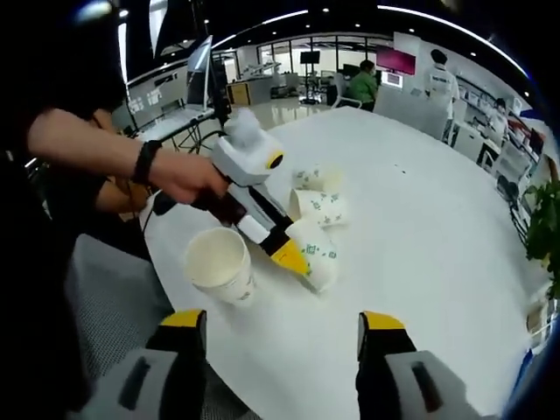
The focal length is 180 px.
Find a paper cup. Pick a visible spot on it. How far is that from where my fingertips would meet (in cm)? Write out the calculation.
Where the fingertips would meet: pixel (296, 299), depth ≈ 12.8 cm
Paper cup: pixel (311, 240), depth ≈ 22.8 cm
Forward = object depth − fingertip depth = 22.8 − 12.8 = 10.0 cm
Right of the fingertips ≈ 2.7 cm
Down from the fingertips ≈ -3.6 cm
Straight-line distance = √(forward² + right² + down²) = √(10.0² + 2.7² + (-3.6)²) = 11.0 cm
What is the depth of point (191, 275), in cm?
17.3
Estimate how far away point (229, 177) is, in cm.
19.3
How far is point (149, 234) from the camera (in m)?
0.35
